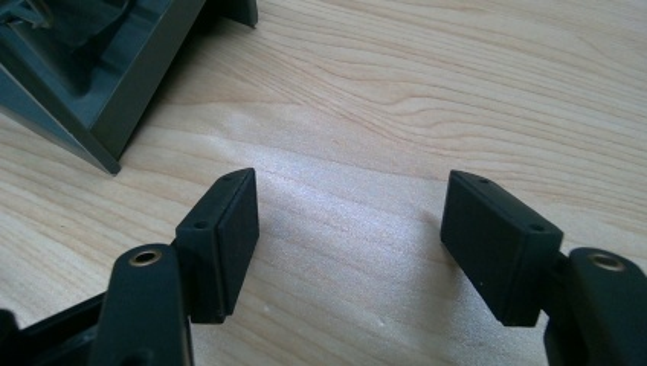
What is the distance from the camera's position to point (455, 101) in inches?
5.40

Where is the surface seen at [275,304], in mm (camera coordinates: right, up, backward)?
(-14, -36, -98)

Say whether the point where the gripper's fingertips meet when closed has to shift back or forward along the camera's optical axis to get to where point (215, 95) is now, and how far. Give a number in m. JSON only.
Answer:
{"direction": "forward", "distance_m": 0.025}

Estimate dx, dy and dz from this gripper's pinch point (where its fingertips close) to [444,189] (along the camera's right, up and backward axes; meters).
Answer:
(0.034, 0.004, -0.005)

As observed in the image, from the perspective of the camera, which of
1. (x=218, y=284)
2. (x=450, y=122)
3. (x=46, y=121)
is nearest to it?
(x=218, y=284)

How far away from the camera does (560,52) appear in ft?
0.499

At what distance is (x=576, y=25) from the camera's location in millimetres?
161

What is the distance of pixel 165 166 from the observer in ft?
0.396

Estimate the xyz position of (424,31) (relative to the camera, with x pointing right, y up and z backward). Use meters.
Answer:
(0.049, 0.073, -0.158)

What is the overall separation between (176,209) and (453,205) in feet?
0.290

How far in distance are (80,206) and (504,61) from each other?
180 millimetres

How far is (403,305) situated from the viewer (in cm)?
9.8

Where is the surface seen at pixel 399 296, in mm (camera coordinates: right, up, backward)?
(23, -34, -100)

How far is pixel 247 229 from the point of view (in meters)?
0.084

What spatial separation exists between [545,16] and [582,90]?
0.050 metres

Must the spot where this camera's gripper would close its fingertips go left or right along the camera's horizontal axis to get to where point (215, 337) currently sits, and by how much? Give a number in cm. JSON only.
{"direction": "left", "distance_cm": 3.9}

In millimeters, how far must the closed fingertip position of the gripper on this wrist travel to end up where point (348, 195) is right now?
4

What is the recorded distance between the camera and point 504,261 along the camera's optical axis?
69mm

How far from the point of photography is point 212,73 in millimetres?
143

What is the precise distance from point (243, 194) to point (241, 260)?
1.6 centimetres

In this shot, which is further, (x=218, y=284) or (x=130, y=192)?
(x=130, y=192)

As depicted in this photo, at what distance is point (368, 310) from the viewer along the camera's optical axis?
0.098m

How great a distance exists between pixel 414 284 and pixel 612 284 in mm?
52

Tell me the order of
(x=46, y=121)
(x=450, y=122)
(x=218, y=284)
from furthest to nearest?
(x=450, y=122) → (x=46, y=121) → (x=218, y=284)

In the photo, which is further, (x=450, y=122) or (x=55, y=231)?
(x=450, y=122)

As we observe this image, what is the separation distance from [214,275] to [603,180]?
13.6 cm

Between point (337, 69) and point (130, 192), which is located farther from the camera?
point (337, 69)
